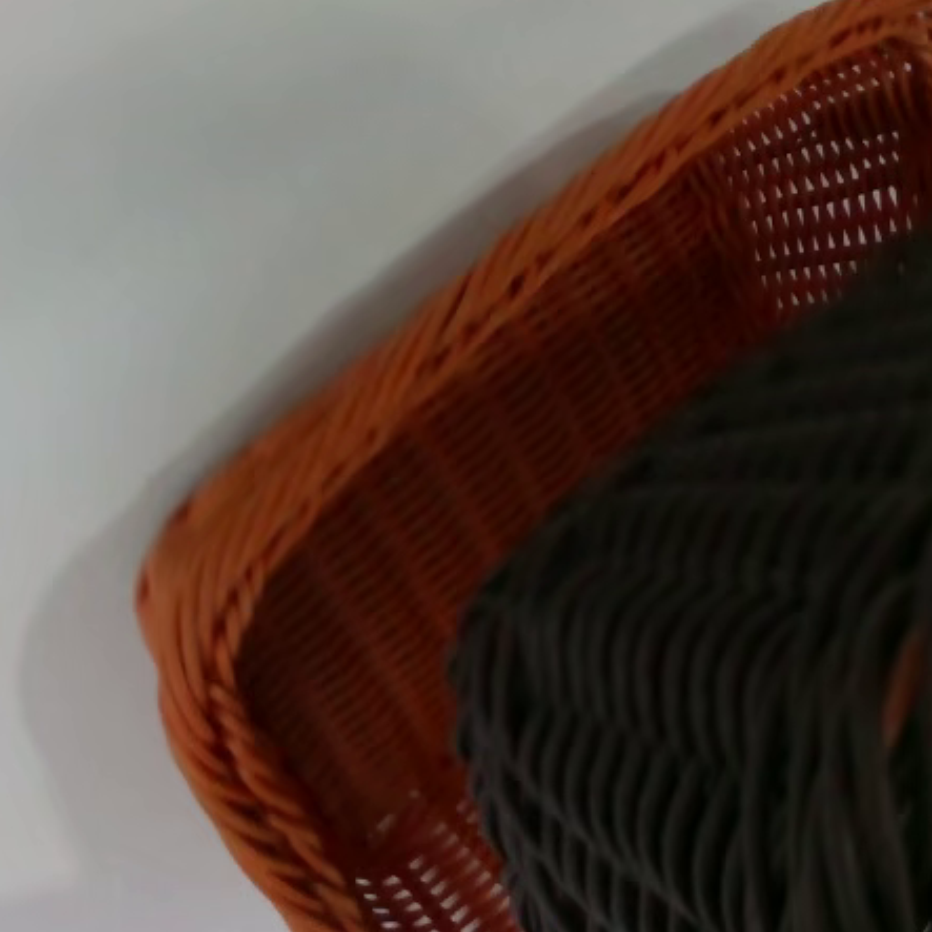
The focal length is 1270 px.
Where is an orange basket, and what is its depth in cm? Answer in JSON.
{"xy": [478, 447], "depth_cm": 38.0}
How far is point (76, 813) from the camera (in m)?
0.329
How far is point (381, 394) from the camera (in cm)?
26.0
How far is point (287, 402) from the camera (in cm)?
34.6
